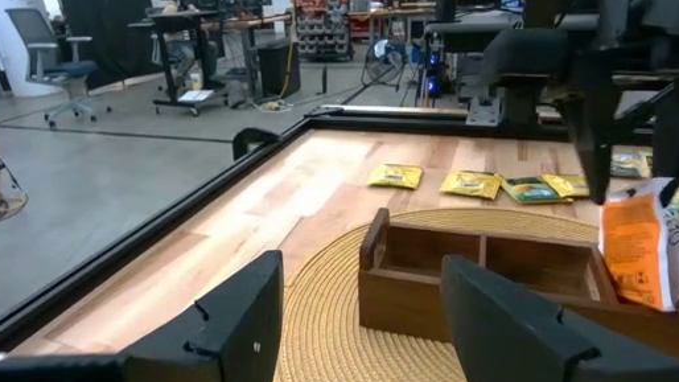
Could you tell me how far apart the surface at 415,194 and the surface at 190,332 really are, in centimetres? 46.8
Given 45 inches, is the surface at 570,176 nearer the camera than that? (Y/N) Y
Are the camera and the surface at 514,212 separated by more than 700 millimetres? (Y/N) N
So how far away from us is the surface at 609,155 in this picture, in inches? 10.5
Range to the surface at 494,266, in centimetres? 33.9
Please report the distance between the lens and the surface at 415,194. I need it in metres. 0.517
